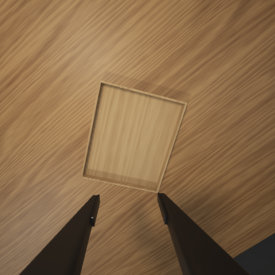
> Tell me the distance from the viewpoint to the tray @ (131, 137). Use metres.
I'd say 0.32 m.
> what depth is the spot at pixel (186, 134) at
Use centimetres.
Somewhere near 34 cm.
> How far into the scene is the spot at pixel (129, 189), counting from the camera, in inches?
Approximately 14 in.
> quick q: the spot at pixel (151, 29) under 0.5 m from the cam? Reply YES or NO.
YES
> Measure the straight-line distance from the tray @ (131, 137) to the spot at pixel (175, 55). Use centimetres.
Straight line: 18 cm.
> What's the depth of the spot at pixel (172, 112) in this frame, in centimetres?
Maybe 32 cm.
